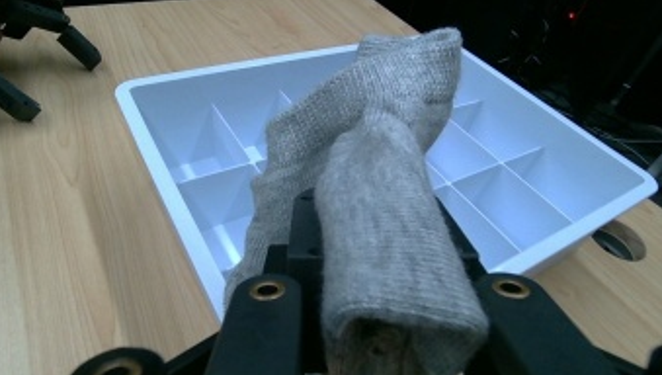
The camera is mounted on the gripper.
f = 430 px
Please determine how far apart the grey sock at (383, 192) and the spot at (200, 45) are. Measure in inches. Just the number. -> 19.1
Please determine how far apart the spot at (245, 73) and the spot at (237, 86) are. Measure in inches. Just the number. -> 0.5
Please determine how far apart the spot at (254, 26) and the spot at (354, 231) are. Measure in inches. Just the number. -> 21.6
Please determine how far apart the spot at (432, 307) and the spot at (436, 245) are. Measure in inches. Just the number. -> 0.5
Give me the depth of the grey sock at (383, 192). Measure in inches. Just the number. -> 3.0
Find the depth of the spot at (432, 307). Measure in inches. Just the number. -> 2.4
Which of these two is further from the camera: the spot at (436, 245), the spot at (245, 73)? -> spot at (245, 73)
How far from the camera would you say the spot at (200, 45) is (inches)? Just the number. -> 19.8
